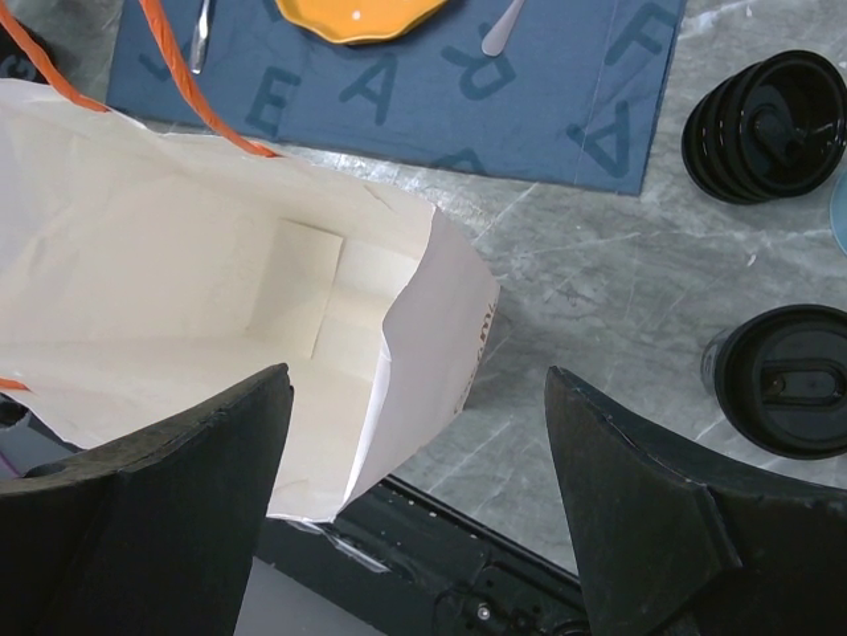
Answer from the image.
Which edge of the spoon located at (495, 40), left or right as the camera sees it, should a person grab to hold it at the end nearest the gripper?
left
If the robot shifts sideways to the camera's left, does it go toward or away from the paper bag located at (175, 264)?
toward
